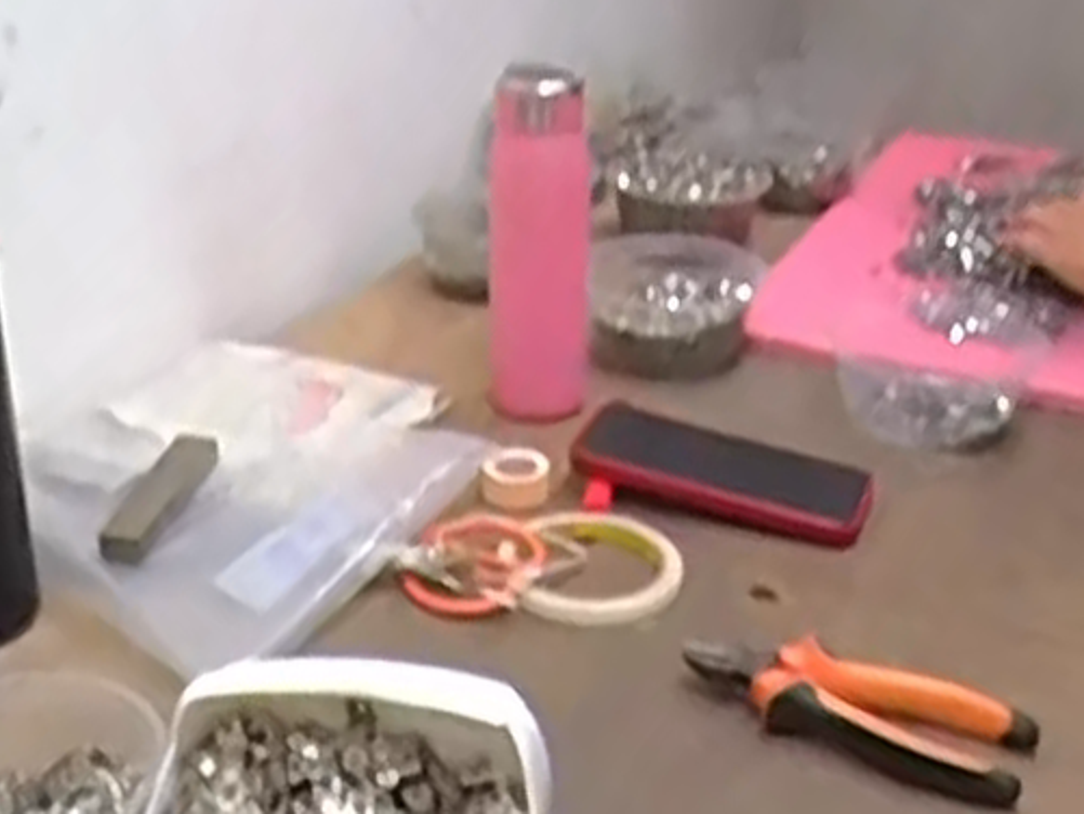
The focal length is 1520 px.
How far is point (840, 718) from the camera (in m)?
0.670
